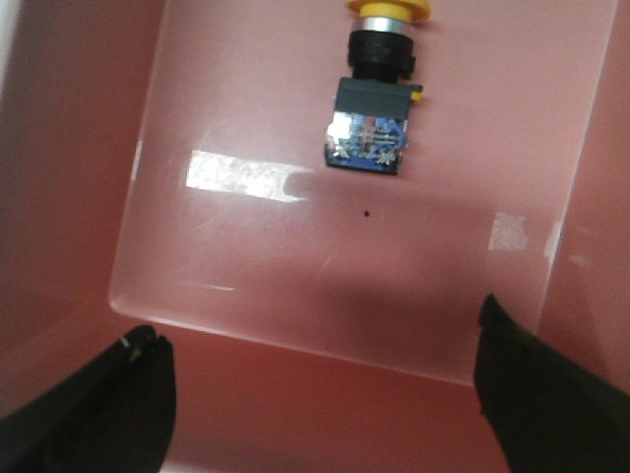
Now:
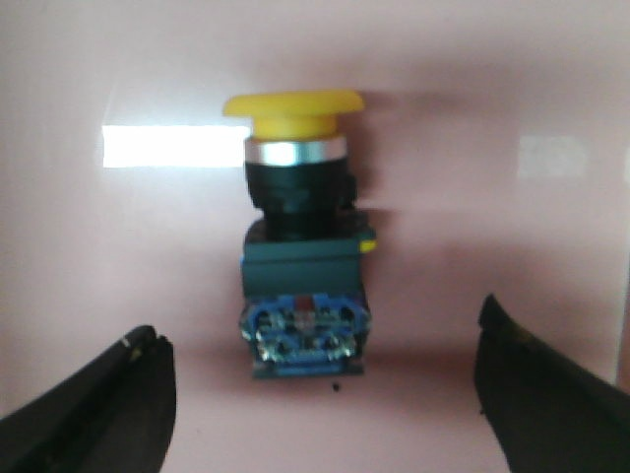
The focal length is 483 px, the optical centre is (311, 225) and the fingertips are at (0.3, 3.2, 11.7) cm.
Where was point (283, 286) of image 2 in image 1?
[359, 108]
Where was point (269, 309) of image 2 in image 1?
[347, 121]
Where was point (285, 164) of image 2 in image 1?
[379, 30]
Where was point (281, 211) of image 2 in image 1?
[369, 60]
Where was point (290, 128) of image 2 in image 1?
[387, 9]
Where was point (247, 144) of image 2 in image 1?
[355, 24]
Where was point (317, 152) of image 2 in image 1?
[399, 28]
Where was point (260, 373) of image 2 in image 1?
[331, 162]
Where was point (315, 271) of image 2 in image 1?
[381, 102]
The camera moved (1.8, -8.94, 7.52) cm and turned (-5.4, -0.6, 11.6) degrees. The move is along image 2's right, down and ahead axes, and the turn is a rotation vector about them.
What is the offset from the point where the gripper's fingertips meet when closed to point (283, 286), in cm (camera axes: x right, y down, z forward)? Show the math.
Match in image 1: (359, 108)
Lens distortion: small
Without the rotation = (359, 108) rotated by (5.4, 0.6, -11.6) degrees = (336, 51)
Shift in y = 51 - 286 = -235 px
Pixels from centre = 51 - 225 = -174 px
Depth = (focal length · move down - pixels from centre · move ahead) / shift = (483 · (-8.94) - (-174) · 7.52) / (-235) = (-4318.02 - (-1308.48)) / (-235) = -3009.54 / (-235) = 12.8 cm
Right of the camera = (x - centre x) · depth / focal length = (283 - 311) · 12.8 / 483 = -0.7 cm
Down from the camera = (y - centre y) · depth / focal length = (286 - 225) · 12.8 / 483 = 1.6 cm
Offset = (right, down, depth) - fingertips = (-0.7, 1.6, 12.8) - (0.3, 3.2, 11.7) = (-1.0, -1.6, 1.1) cm
Is that point where the fingertips would close? no
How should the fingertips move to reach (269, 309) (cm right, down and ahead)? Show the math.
Match in image 1: (347, 121)
Lens distortion: small
Without the rotation = (347, 121) rotated by (5.4, 0.6, -11.6) degrees = (326, 67)
Shift in y = 67 - 309 = -242 px
Pixels from centre = 67 - 225 = -158 px
Depth = (focal length · move down - pixels from centre · move ahead) / shift = (483 · (-8.94) - (-158) · 7.52) / (-242) = (-4318.02 - (-1188.16)) / (-242) = -3129.86 / (-242) = 12.9 cm
Right of the camera = (x - centre x) · depth / focal length = (269 - 311) · 12.9 / 483 = -1.1 cm
Down from the camera = (y - centre y) · depth / focal length = (309 - 225) · 12.9 / 483 = 2.2 cm
Offset = (right, down, depth) - fingertips = (-1.1, 2.2, 12.9) - (0.3, 3.2, 11.7) = (-1.4, -1.0, 1.2) cm
Is that point where the fingertips would close? maybe
